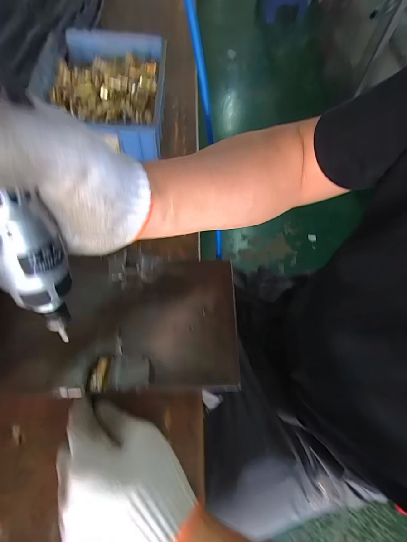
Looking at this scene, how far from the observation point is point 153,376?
28.8cm

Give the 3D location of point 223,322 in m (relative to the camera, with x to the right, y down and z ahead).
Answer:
(0.025, 0.068, 0.328)

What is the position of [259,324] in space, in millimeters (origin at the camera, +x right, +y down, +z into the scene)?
(105, 104, 483)

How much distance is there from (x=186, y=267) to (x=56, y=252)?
8.31 inches

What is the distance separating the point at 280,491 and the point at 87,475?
28.7cm

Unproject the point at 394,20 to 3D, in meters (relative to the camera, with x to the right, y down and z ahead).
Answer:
(1.131, -1.470, 1.641)

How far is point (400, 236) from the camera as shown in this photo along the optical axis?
0.750 ft

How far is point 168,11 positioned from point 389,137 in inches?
34.77

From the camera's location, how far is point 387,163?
243 mm

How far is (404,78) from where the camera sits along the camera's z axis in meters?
0.225

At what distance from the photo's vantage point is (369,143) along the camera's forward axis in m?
0.250

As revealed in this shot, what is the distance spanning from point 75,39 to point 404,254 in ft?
2.191

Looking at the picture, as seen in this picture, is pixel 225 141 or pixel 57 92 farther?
pixel 57 92

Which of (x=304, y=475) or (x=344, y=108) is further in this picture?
(x=304, y=475)

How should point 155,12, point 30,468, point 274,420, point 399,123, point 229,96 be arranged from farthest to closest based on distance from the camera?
1. point 229,96
2. point 155,12
3. point 274,420
4. point 30,468
5. point 399,123

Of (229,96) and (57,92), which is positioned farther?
(229,96)

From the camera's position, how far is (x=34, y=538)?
0.737 ft

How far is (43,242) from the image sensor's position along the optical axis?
5.83 inches

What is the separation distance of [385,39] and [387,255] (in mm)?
2214

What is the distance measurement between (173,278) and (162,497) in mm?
231

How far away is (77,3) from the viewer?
670mm

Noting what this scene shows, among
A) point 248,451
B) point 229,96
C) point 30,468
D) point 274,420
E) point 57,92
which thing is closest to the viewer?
point 30,468

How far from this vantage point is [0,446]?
0.257m
